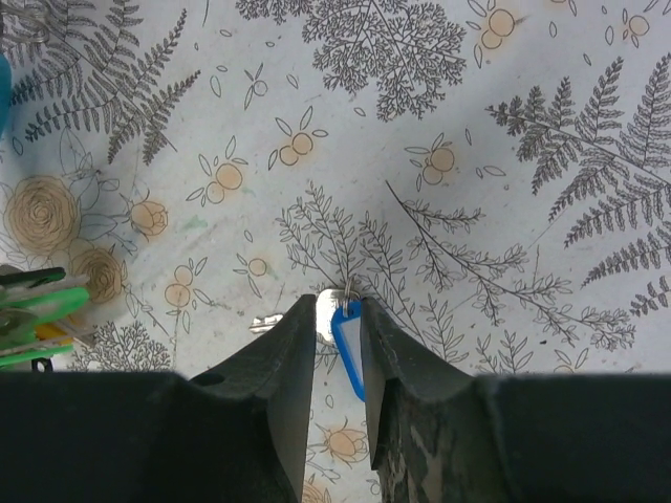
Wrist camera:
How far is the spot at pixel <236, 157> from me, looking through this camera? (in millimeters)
184
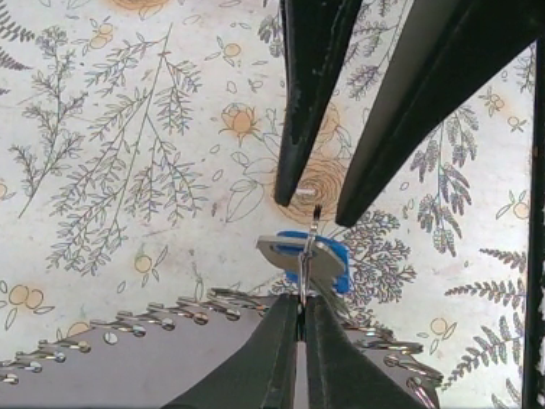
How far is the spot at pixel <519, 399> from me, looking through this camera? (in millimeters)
226
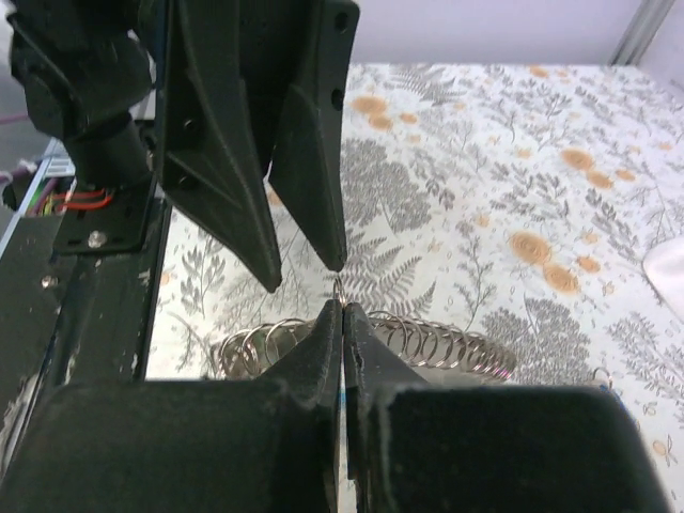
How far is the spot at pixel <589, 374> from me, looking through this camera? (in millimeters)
314
